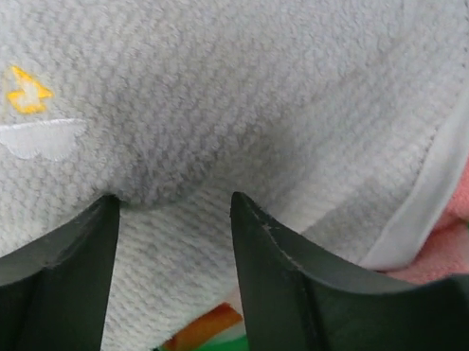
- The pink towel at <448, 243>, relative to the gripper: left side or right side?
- right
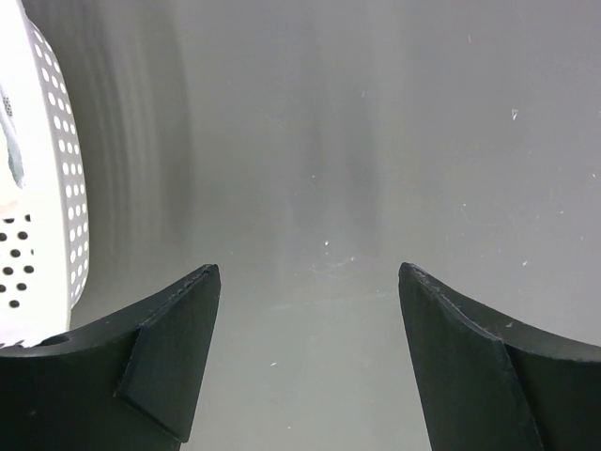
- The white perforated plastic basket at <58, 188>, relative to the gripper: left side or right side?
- left
